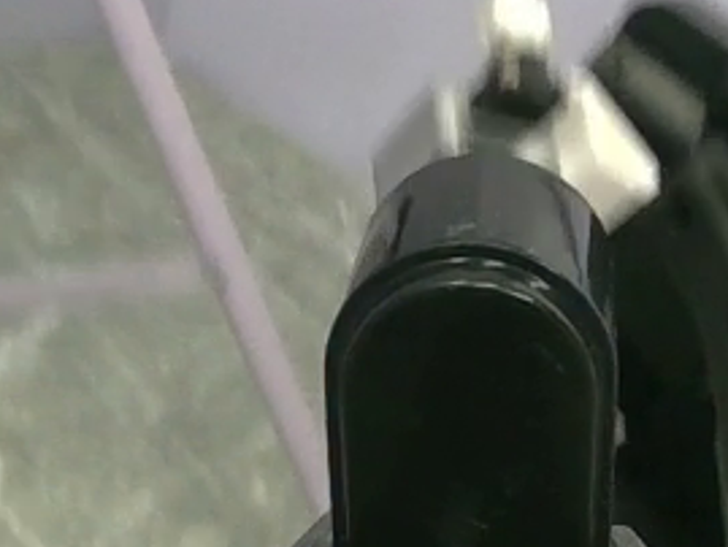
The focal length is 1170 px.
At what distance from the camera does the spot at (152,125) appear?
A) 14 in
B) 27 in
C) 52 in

A

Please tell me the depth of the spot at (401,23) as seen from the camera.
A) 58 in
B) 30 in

B

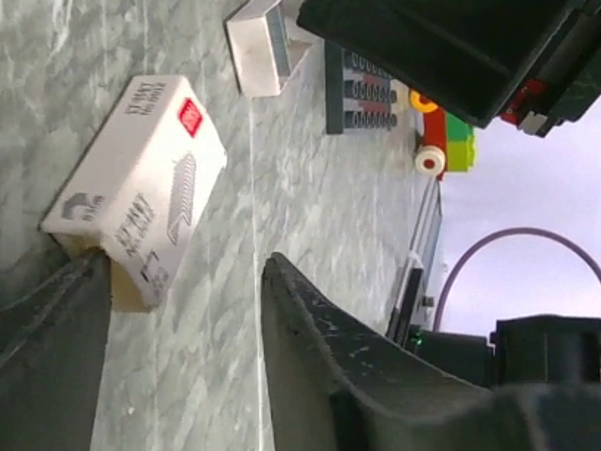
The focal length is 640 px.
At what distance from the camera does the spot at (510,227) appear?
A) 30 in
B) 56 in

A

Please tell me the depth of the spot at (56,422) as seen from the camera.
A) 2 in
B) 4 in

B

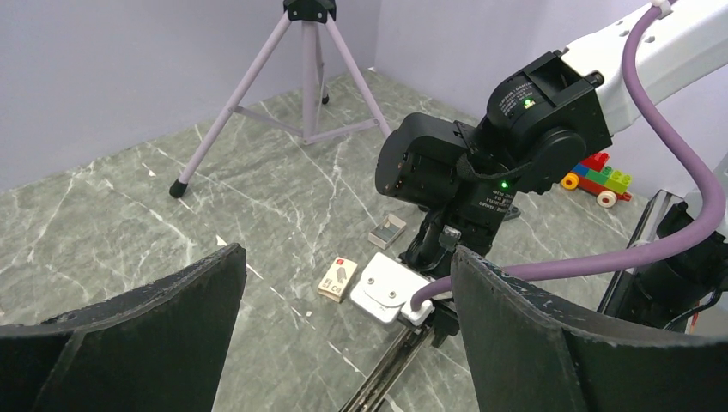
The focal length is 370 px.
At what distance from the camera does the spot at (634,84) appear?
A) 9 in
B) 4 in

A

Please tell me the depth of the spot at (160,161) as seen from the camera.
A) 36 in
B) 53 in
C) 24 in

C

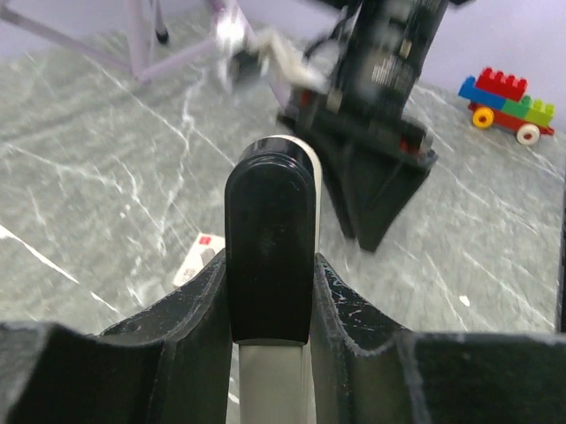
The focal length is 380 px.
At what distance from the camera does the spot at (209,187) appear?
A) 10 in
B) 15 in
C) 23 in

B

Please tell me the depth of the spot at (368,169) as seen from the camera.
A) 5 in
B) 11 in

B

